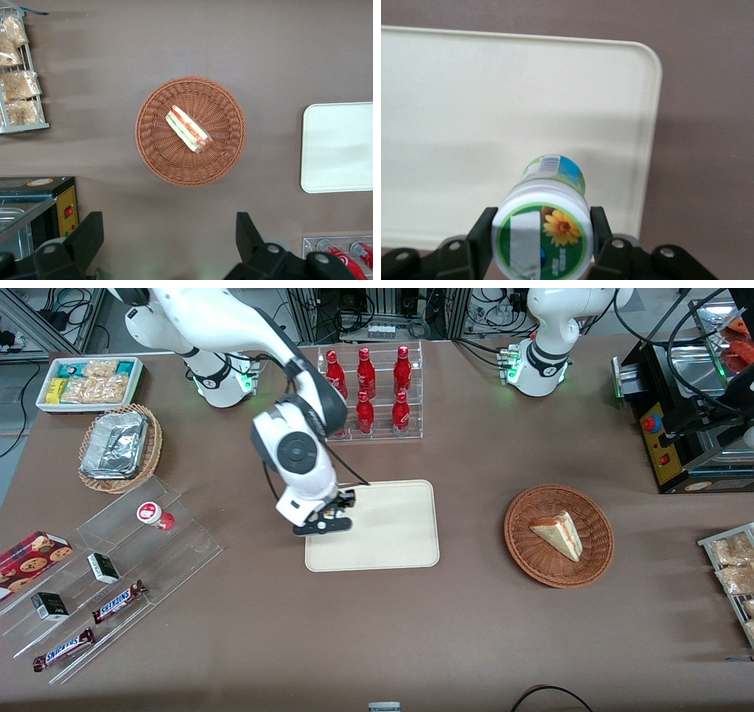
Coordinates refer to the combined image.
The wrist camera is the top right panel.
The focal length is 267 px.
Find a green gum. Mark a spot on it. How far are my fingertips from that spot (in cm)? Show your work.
Where the fingertips would meet: at (545, 216), depth ≈ 15.5 cm
Green gum: at (542, 232), depth ≈ 13.2 cm
Ahead = object depth - fingertip depth = 13.2 - 15.5 = -2.3 cm
Right of the fingertips ≈ 0.0 cm
Down from the fingertips ≈ 0.0 cm
Distance = √(ahead² + right² + down²) = √((-2.3)² + 0.0² + 0.0²) = 2.3 cm
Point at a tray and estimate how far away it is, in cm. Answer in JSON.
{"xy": [441, 118], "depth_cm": 31.2}
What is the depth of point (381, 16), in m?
0.292
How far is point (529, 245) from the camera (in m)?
0.133
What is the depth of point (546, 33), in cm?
29.3
